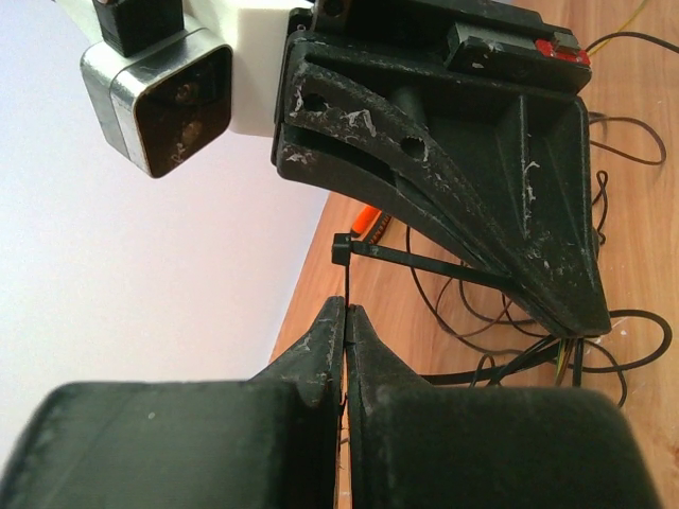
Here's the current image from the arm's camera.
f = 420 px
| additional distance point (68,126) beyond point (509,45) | 17.2 inches |
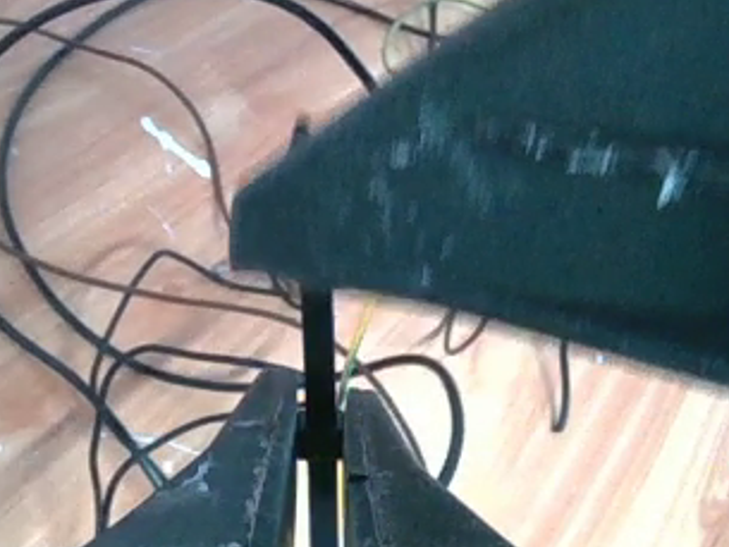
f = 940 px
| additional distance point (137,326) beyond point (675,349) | 5.5 inches |
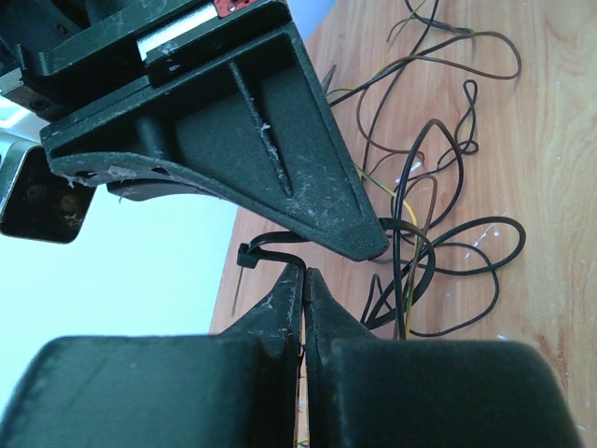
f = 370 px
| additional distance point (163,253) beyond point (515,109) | 14.7 inches |
